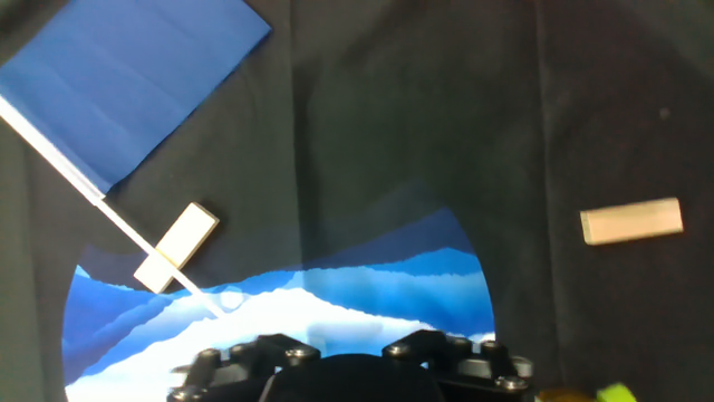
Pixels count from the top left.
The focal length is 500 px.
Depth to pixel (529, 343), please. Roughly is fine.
Somewhere near 42 centimeters.
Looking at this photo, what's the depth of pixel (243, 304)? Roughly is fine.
Somewhere near 42 centimeters.
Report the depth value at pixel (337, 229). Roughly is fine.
I'd estimate 42 centimeters.
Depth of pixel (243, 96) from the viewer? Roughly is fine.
42 centimeters.
